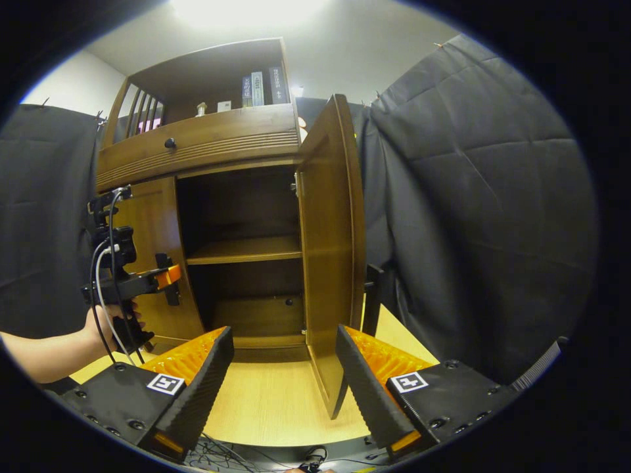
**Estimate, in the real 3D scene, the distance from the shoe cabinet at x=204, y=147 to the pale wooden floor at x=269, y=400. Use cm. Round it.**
About 72 centimeters

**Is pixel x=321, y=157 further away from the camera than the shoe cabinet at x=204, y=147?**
No

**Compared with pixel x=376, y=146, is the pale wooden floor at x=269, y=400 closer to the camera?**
Yes

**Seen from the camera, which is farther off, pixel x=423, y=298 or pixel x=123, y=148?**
Pixel x=423, y=298

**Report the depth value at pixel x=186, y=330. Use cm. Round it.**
About 45 centimeters

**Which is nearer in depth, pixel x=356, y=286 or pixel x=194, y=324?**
Pixel x=356, y=286

